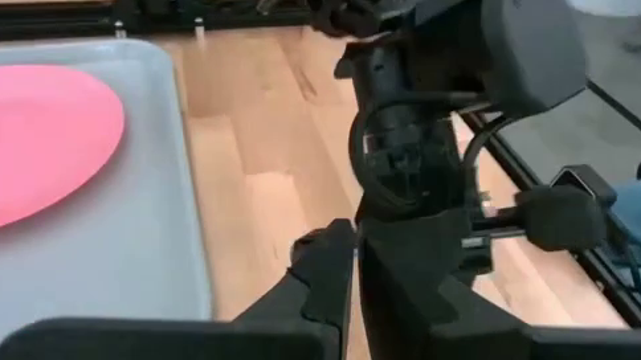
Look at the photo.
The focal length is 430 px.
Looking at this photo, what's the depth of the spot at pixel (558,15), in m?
roughly 0.203m
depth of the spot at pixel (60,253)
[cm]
roughly 35.0cm
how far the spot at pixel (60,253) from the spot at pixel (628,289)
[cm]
roughly 49.0cm
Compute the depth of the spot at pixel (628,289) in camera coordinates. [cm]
roughly 38.5cm
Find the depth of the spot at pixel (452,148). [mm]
roughly 250mm
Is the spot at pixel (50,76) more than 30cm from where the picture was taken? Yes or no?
yes
